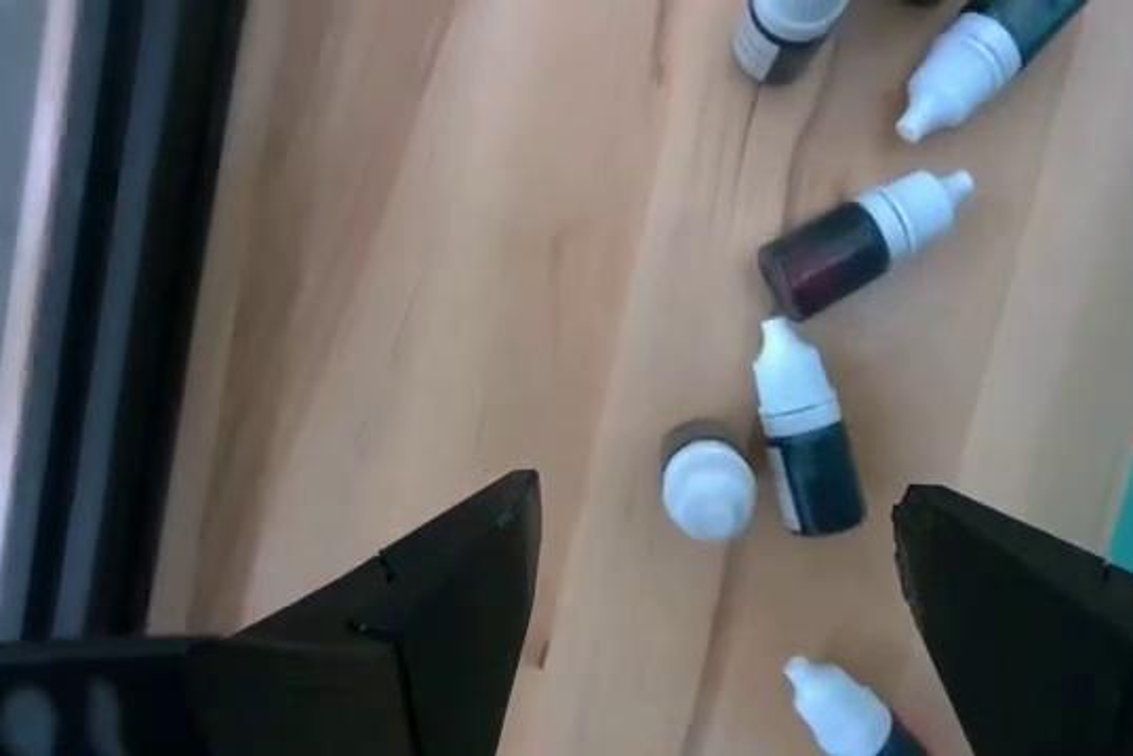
How wide do my fingers need to spread to hold the upright white-capped bottle in inches? Leave out the unit. -> 0.7
